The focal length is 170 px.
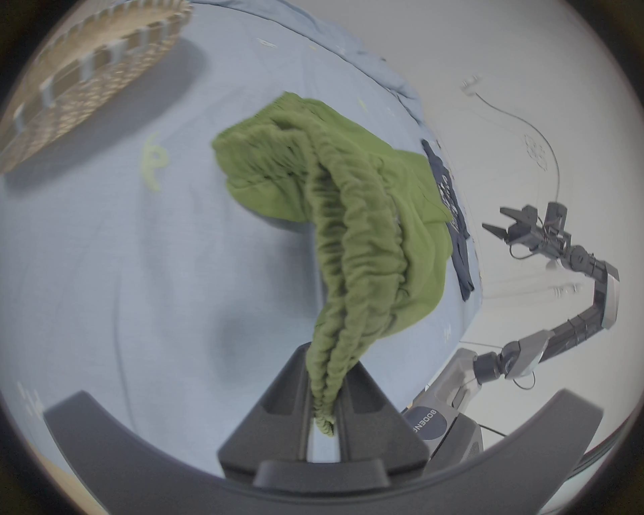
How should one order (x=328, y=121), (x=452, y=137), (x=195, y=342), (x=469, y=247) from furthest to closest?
(x=452, y=137)
(x=469, y=247)
(x=328, y=121)
(x=195, y=342)

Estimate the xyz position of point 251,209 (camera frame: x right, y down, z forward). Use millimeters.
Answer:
(-56, -38, 127)

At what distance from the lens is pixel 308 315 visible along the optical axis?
0.453ft

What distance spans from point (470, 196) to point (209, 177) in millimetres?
1155

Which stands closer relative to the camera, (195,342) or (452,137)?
(195,342)

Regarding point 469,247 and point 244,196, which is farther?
point 469,247

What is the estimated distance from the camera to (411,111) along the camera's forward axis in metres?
0.636

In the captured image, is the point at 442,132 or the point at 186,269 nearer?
the point at 186,269

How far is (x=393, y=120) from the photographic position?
41.9 cm

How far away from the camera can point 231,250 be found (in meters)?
0.113

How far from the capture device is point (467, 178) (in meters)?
0.767

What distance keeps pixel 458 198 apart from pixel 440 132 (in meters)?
0.559

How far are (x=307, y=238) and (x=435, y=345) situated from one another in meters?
0.318

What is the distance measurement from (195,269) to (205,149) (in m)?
0.098

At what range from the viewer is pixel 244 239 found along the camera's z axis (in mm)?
120

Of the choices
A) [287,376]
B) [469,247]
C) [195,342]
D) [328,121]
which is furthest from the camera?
[469,247]

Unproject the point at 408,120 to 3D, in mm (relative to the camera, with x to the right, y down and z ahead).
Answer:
(361, -576, 566)

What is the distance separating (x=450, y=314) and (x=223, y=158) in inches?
19.91

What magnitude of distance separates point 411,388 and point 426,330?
0.101 meters

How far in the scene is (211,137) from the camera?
0.114 metres

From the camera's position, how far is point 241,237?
0.392 feet

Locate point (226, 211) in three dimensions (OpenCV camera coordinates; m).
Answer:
(-0.071, -0.034, 0.115)

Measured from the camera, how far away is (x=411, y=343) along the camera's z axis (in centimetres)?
22.2
